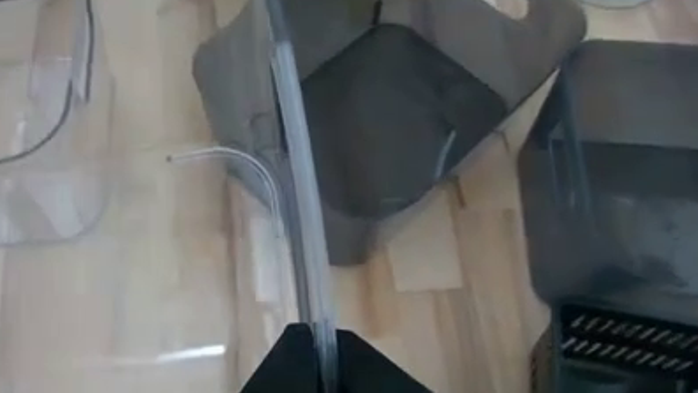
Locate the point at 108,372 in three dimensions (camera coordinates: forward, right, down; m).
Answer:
(0.297, -0.135, 0.099)

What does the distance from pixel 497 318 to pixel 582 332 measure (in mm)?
47

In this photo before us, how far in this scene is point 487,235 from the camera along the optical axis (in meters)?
0.371

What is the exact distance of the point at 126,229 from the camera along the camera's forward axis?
34.1 cm

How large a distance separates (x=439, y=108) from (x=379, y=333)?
16.9cm

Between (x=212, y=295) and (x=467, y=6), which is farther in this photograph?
(x=467, y=6)

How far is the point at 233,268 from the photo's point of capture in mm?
338

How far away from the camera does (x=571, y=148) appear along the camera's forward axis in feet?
1.031

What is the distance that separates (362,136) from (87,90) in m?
0.197

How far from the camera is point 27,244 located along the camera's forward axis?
32.7cm

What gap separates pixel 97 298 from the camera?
1.039 feet

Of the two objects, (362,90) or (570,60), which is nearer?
(570,60)

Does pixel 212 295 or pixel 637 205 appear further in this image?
pixel 637 205

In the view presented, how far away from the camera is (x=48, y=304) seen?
310mm

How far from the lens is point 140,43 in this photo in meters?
0.415

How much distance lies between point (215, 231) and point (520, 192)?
197mm

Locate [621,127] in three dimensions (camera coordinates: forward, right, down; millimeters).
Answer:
(397, 172, -43)

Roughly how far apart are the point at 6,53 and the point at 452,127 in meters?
0.327

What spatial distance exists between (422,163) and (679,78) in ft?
0.500

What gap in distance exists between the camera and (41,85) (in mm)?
386

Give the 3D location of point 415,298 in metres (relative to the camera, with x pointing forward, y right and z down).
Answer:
(0.344, 0.038, 0.062)
